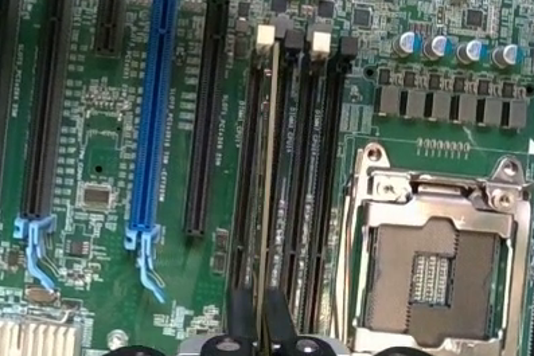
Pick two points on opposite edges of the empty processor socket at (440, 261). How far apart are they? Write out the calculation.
True size ≈ 7.2 cm
Endpoints: (352, 252), (526, 271)
Apparent size = √((526 - 352)² + (271 - 252)²) = 175 px
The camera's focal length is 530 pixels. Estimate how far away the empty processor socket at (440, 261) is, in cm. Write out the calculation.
Distance from the camera = focal length · true size / apparent size = 530 · 7.2 / 175 = 21.8 cm
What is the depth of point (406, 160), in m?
0.213
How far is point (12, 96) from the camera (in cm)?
20.6
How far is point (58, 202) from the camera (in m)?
0.207
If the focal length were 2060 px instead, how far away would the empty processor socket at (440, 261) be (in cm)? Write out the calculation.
Distance from the camera = focal length · true size / apparent size = 2060 · 7.2 / 175 = 84.8 cm
